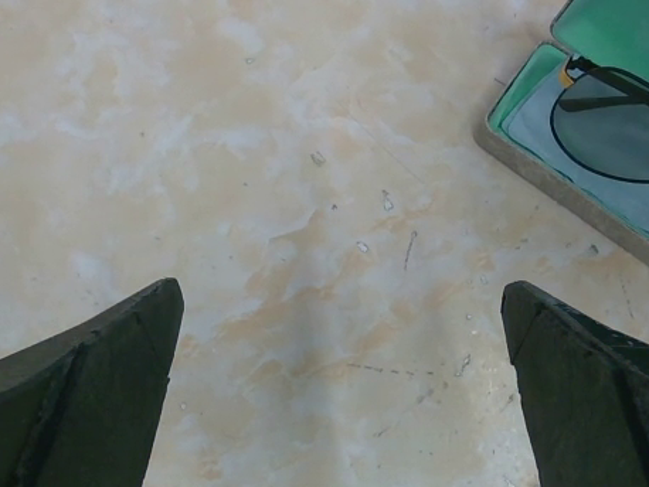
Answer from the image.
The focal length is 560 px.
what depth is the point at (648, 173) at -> 0.245 metres.
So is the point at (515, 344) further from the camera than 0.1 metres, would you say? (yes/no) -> Yes.
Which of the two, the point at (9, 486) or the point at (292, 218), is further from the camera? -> The point at (292, 218).
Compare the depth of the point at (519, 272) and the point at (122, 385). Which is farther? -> The point at (519, 272).
